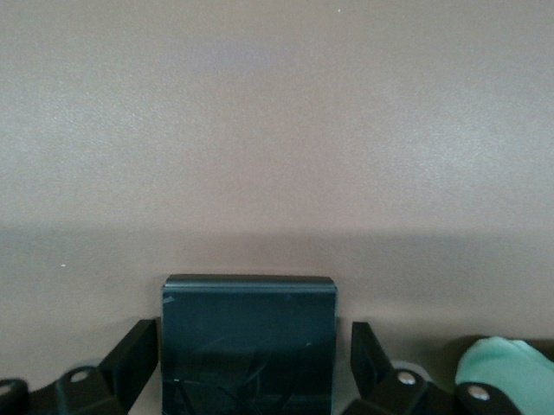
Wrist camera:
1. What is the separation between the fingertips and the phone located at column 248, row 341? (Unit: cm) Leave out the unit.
3
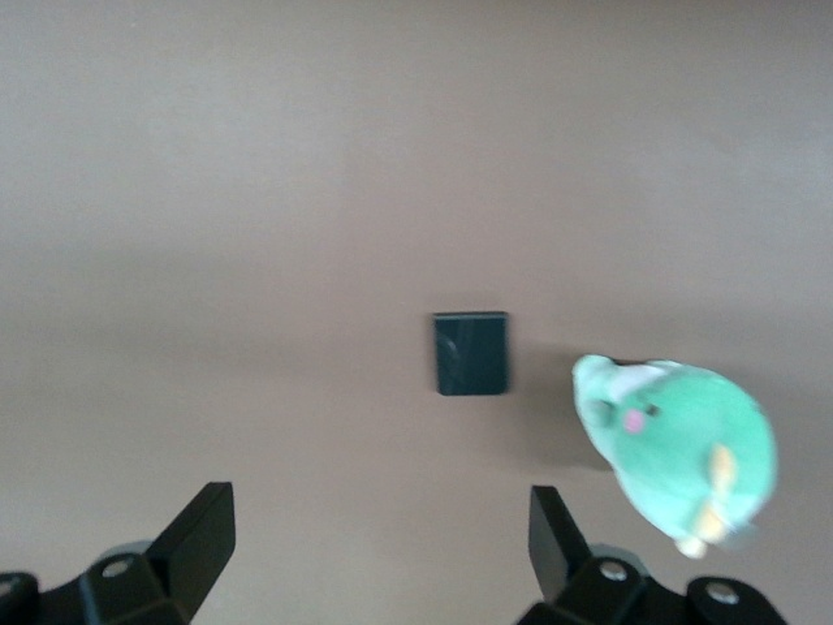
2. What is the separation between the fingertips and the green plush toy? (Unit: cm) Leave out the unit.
25
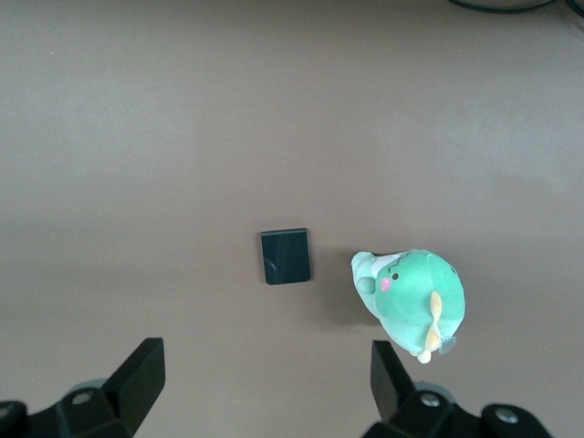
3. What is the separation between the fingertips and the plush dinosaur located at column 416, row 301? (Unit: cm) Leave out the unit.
28
